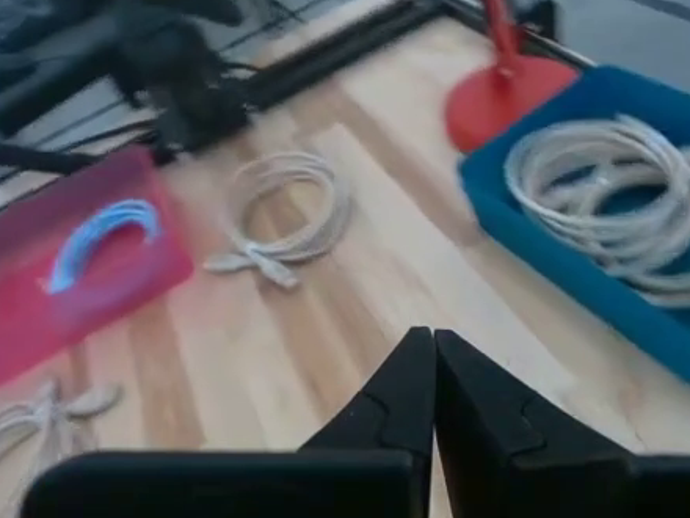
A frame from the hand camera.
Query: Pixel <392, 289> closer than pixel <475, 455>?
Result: no
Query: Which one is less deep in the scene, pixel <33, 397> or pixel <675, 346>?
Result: Pixel <675, 346>, it seems.
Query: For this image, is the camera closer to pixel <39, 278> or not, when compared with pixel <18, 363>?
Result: no
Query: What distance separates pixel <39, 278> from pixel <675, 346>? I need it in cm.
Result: Straight line: 64.2cm.
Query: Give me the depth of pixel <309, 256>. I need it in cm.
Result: Close to 50.8cm.
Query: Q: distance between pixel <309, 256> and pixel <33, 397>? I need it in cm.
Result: About 29.3cm apart.
